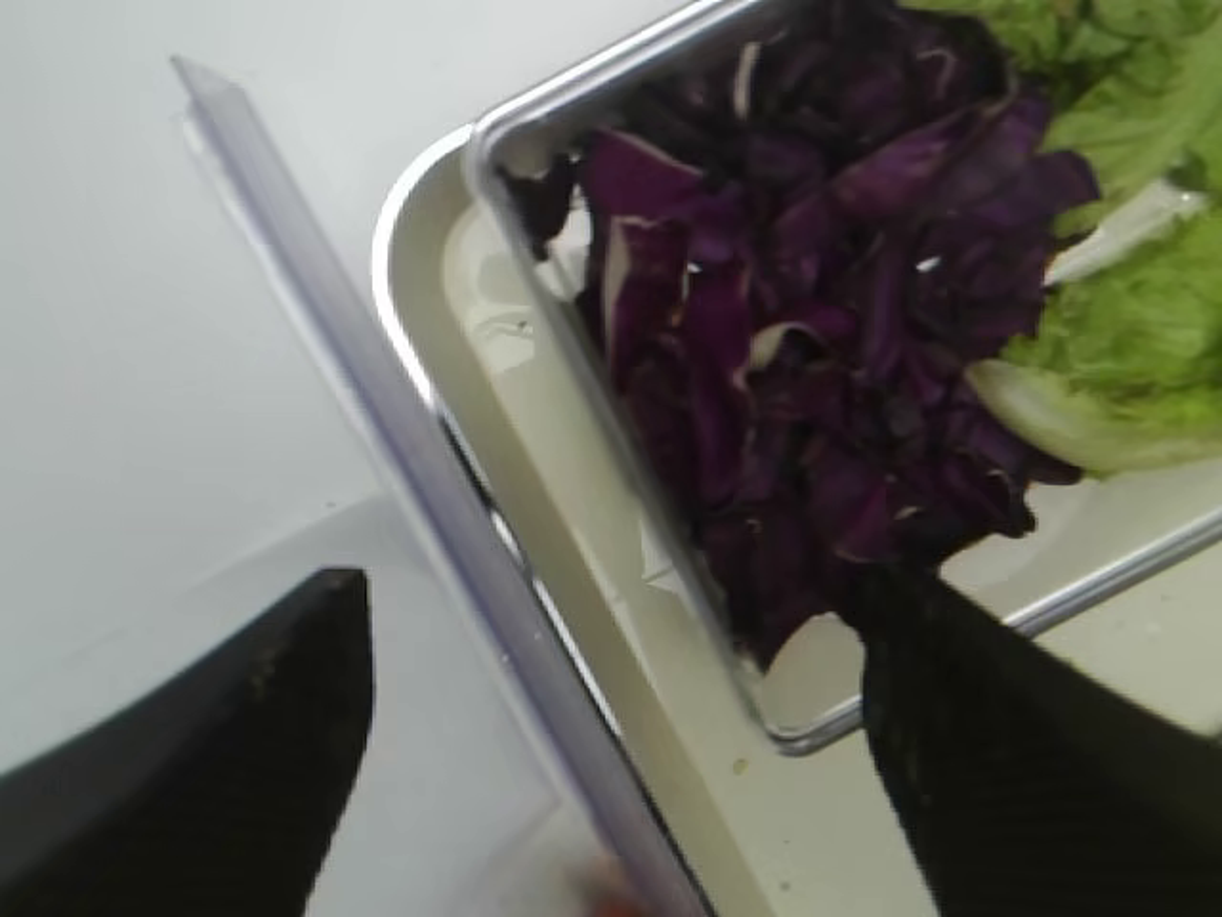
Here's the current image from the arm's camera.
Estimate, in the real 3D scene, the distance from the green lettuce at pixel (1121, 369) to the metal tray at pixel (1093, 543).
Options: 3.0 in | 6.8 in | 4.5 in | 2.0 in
2.0 in
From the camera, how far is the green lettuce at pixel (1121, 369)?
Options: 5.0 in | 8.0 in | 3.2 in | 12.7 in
8.0 in
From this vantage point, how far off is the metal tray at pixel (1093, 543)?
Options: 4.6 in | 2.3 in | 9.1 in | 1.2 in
9.1 in
